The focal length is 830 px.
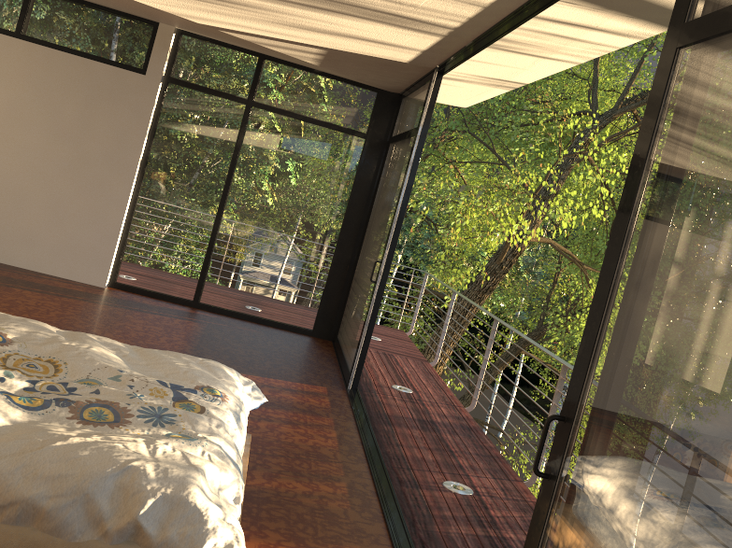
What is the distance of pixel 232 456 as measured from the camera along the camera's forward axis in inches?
102

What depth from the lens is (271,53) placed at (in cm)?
704

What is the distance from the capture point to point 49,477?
6.70 ft

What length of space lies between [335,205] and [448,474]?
3.73 m

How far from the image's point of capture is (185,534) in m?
2.05

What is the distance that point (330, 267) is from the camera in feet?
26.4

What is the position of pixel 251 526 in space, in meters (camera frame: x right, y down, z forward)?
(-0.47, 1.03, 3.46)

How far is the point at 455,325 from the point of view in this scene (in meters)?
11.1

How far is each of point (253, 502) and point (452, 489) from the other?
128 cm

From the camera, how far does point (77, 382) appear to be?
9.25ft

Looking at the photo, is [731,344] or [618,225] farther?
[618,225]

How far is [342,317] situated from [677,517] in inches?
248

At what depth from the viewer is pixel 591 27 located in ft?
13.5

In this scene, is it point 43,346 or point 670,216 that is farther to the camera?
point 43,346

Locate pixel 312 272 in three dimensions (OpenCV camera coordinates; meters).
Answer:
(-0.51, -0.02, 8.02)

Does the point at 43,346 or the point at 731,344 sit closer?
the point at 731,344

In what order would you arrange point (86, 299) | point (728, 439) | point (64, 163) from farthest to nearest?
point (64, 163)
point (86, 299)
point (728, 439)

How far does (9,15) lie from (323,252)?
352 cm

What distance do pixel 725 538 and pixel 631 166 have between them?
3.38 ft

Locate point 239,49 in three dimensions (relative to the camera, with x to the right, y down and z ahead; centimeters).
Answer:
(-118, -211, 772)

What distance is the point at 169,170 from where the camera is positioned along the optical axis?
25.5 feet

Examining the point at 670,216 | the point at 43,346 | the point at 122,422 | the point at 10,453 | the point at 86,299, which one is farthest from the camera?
the point at 86,299

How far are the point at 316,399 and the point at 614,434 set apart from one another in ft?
13.2
